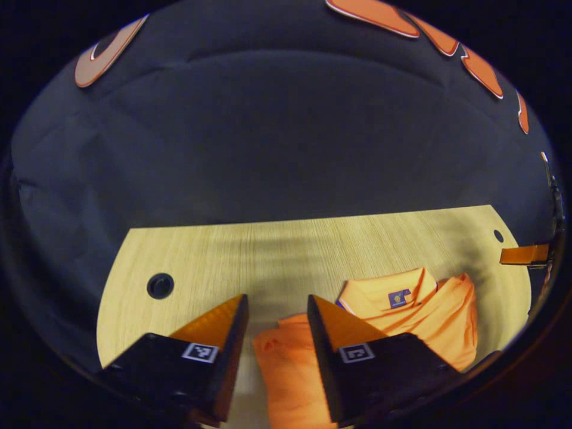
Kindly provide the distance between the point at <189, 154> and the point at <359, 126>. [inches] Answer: 10.1 in
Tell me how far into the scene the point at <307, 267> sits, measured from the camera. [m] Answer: 0.306 m
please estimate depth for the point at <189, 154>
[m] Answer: 0.249 m
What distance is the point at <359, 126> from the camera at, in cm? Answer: 23.6 cm
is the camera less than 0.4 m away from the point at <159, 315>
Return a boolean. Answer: true
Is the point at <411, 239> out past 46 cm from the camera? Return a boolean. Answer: false
